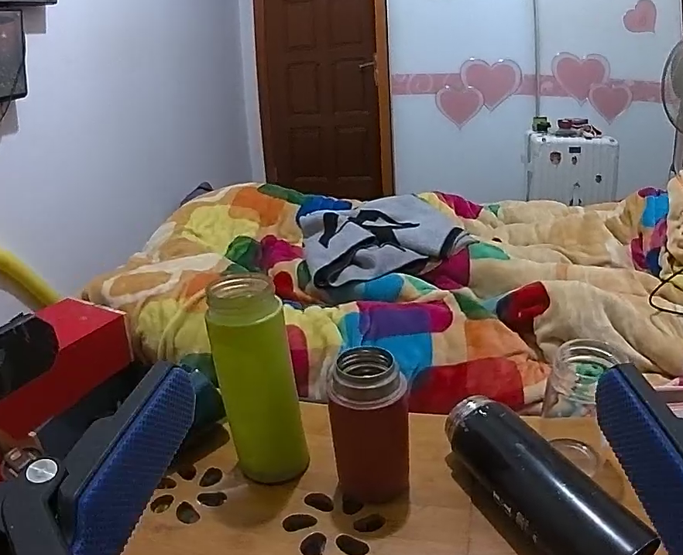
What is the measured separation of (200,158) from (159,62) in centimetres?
60.9

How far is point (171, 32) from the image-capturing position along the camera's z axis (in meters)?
2.04

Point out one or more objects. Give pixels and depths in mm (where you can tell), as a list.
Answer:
- black flask [550,496]: 286 mm
- clear glass jar [581,380]

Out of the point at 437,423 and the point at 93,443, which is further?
the point at 437,423

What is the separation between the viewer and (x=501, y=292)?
0.85 meters

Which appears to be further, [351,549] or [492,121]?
[492,121]

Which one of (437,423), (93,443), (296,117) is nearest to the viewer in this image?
(93,443)

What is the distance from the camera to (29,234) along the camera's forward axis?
1.37 m

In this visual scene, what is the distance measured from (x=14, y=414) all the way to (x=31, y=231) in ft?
3.59

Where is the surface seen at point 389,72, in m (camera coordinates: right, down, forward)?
(0.219, -0.978, 2.135)

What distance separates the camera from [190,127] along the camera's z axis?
2.34m

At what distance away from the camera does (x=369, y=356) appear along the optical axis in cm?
35.3

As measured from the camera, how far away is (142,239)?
79.80 inches

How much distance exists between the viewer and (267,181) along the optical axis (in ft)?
10.36

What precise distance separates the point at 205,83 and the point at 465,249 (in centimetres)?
209.2

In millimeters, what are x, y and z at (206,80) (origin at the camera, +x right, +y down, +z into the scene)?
(-778, -1080, 2444)

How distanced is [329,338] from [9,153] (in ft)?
4.21

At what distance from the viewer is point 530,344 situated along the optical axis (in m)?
0.73
